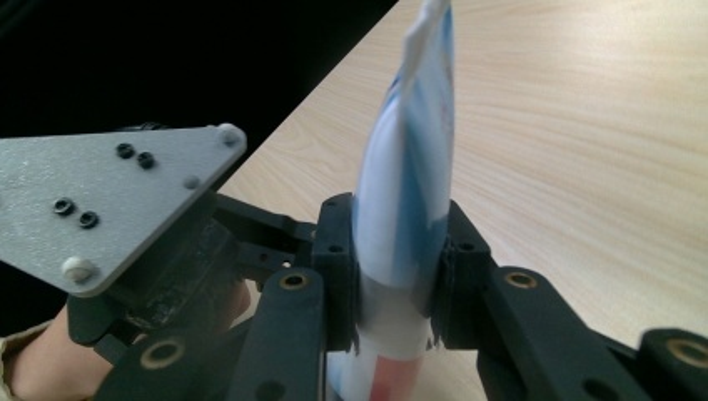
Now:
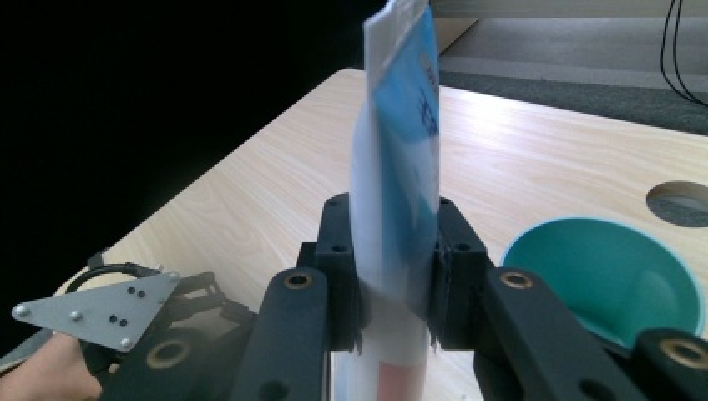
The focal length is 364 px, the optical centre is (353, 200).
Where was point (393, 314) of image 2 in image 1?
moved
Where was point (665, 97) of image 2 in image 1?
out of view
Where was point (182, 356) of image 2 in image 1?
on the gripper
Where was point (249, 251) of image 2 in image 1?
[351, 182]
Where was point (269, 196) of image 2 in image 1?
[367, 119]
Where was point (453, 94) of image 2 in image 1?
out of view
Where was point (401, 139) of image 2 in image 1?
moved
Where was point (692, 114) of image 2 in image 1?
out of view
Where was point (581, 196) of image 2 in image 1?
out of view
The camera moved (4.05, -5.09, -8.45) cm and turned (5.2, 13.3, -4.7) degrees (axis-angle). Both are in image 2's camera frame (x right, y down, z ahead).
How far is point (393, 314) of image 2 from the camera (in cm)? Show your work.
Same point in image 1: it moved, so can't triangulate
Depth: about 8.2 cm
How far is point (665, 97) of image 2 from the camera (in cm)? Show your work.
Same point in image 1: out of view, so can't triangulate
Depth: about 122.4 cm
